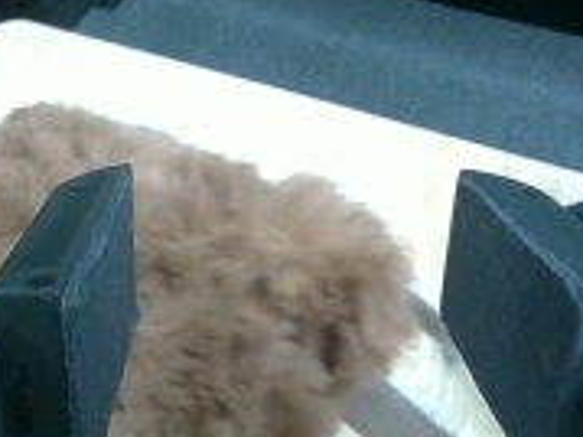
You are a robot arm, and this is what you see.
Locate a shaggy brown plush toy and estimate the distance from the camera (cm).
<255, 285>, 13 centimetres

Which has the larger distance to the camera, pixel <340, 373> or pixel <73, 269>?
Pixel <340, 373>

